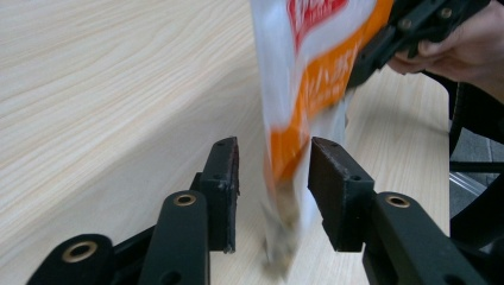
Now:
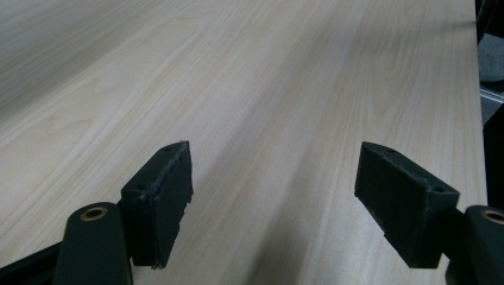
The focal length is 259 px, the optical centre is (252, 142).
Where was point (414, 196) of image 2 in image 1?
on the gripper
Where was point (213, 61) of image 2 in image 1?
hidden
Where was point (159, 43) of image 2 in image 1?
[170, 150]
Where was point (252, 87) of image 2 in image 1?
[255, 218]
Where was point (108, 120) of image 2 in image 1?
hidden
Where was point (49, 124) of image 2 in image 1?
[42, 246]
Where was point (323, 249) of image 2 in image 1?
out of view
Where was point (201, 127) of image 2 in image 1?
hidden
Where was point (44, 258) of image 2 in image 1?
on the gripper
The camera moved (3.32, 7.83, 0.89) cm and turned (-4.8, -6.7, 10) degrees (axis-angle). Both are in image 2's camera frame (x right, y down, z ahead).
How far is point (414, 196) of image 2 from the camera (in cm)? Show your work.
Same point in image 1: it moves with the camera, so can't triangulate
Estimated depth ~ 7.2 cm
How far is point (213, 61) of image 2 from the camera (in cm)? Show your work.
Same point in image 1: hidden, so can't triangulate
Estimated depth ~ 20.1 cm
